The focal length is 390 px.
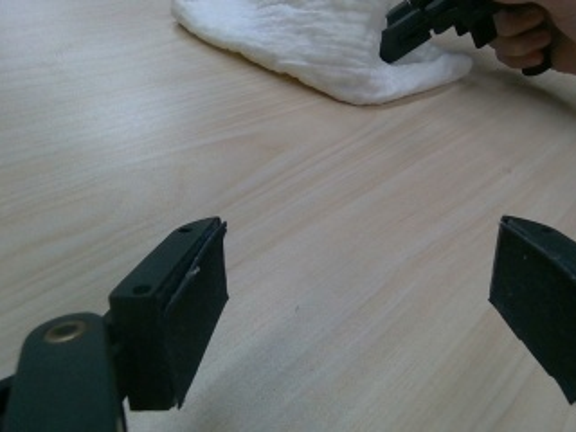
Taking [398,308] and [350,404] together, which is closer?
[350,404]

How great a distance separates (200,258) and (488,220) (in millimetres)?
182

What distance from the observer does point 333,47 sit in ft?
0.888

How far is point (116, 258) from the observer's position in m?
0.164

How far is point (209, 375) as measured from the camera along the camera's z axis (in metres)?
0.139

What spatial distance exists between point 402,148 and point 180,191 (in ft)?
0.446

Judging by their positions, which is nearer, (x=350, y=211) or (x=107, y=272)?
(x=107, y=272)

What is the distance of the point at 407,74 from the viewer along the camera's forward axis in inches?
11.18

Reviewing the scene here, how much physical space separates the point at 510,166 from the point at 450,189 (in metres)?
0.060

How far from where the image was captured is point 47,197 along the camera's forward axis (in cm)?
17.8

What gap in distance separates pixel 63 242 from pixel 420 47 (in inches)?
11.31

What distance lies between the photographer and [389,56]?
29.2 cm

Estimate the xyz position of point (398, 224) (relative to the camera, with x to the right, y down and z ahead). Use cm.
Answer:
(5.8, 0.4, 19.9)

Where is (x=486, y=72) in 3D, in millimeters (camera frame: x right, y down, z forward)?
(179, -129, 336)

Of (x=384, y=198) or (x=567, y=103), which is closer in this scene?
(x=384, y=198)

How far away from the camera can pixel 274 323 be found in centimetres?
15.5

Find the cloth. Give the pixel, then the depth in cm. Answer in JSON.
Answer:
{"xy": [317, 42], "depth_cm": 27.4}

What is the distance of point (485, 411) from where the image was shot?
14.2 cm
